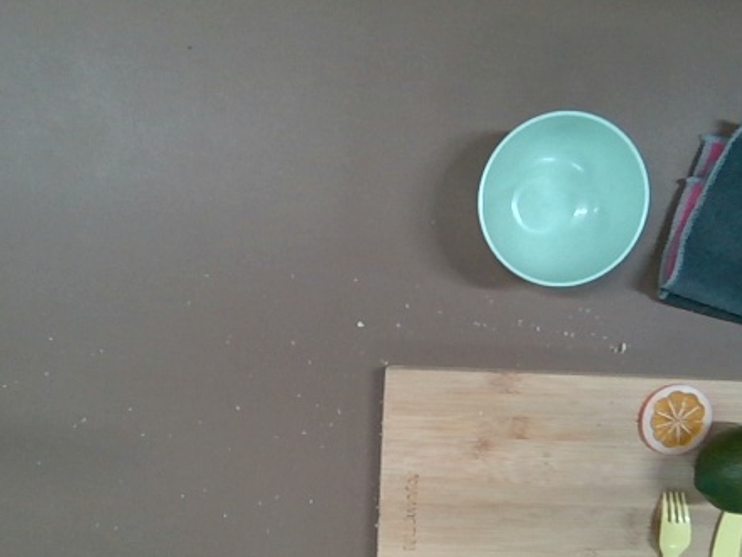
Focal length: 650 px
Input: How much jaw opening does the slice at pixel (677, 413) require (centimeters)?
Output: 5.6 centimeters.
